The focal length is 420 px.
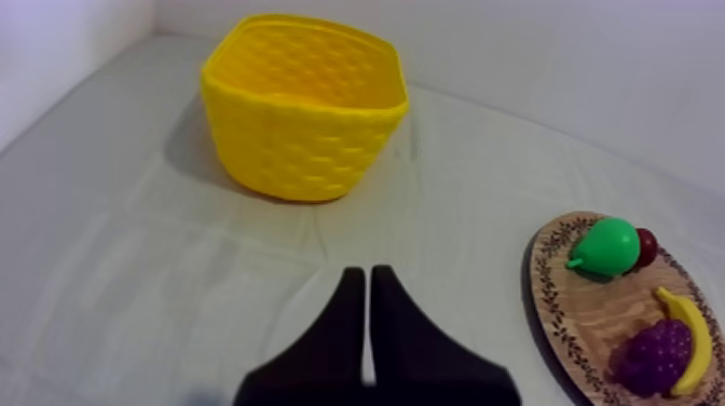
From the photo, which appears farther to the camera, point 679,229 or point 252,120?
point 679,229

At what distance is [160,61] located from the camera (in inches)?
22.71

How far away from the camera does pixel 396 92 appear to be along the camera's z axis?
1.350ft

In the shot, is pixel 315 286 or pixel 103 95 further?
pixel 103 95

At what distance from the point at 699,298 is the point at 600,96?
1.314 feet

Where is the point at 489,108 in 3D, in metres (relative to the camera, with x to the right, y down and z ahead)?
(0.224, -0.172, 0.696)

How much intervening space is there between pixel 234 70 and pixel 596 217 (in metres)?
0.492

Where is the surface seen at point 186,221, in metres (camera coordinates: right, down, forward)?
(-0.163, 0.015, 0.363)

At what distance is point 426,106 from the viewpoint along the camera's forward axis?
2.114 ft

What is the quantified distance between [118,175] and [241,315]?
0.701 feet

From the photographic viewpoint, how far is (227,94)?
321mm

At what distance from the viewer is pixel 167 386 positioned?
248mm

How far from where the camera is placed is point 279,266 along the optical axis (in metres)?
0.353

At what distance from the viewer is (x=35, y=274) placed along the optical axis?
27.4 cm

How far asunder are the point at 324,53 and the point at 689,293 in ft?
1.970

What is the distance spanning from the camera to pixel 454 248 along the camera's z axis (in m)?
0.418

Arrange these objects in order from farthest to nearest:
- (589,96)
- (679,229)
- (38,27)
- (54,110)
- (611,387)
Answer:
(589,96), (679,229), (54,110), (38,27), (611,387)

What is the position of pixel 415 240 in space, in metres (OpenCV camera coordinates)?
(0.054, 0.034, 0.415)

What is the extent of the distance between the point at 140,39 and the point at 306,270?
1.773 feet

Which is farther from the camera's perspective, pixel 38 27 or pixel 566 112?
pixel 566 112

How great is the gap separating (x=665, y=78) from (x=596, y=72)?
6.30 inches

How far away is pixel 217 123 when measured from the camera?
1.167 ft

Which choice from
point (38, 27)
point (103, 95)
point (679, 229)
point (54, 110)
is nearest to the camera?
point (38, 27)
